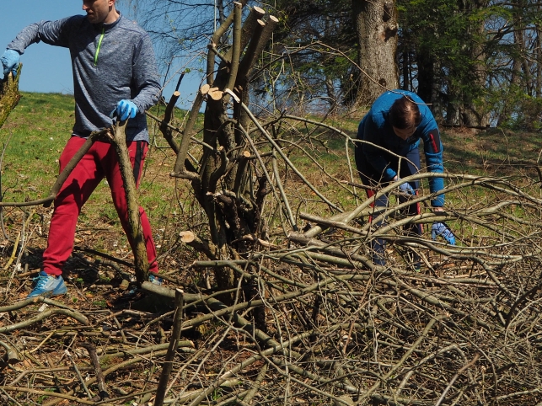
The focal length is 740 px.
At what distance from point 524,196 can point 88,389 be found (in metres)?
2.35

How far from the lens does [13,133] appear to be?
953cm

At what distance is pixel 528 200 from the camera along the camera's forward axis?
3.78 meters

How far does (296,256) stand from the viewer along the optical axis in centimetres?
321

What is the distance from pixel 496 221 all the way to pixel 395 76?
856cm

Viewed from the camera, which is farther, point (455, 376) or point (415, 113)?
point (415, 113)

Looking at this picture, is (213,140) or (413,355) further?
(213,140)

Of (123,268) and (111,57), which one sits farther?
(123,268)

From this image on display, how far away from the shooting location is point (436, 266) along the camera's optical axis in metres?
3.53

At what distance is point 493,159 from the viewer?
11029mm

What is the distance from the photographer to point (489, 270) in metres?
3.15

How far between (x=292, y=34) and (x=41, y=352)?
11394 mm

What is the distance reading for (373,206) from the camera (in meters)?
3.47

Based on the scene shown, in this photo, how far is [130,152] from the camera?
4.41m

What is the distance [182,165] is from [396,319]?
51.0 inches

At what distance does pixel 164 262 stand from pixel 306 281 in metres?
1.62

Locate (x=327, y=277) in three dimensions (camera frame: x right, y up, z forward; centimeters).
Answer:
(24, -31, 311)

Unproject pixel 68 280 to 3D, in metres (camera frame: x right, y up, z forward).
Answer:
(-1.33, -0.51, 4.99)

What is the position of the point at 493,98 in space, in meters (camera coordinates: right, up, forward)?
(4.25, 2.00, 13.84)

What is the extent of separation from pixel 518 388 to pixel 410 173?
189 cm

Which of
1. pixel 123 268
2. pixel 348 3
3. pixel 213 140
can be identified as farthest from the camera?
pixel 348 3

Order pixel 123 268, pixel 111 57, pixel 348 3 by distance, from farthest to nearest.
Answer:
pixel 348 3, pixel 123 268, pixel 111 57

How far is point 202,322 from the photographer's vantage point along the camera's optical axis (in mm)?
3889
